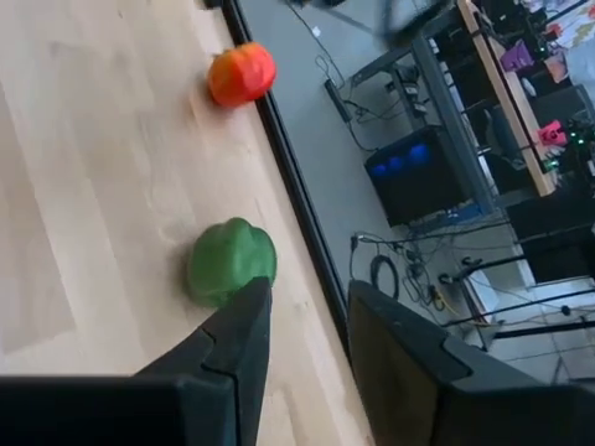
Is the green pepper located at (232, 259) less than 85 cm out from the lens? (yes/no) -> Yes.
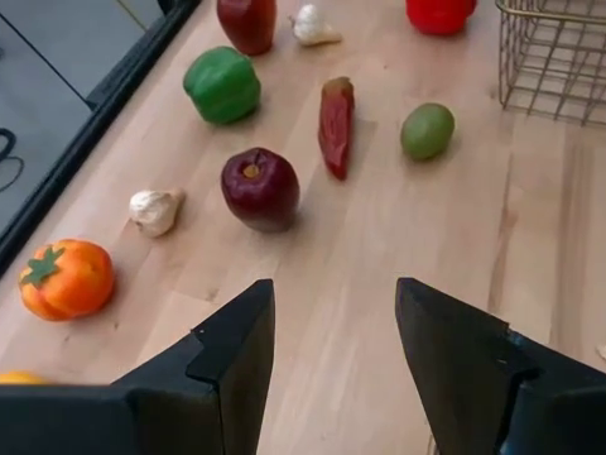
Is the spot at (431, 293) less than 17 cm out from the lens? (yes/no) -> Yes.
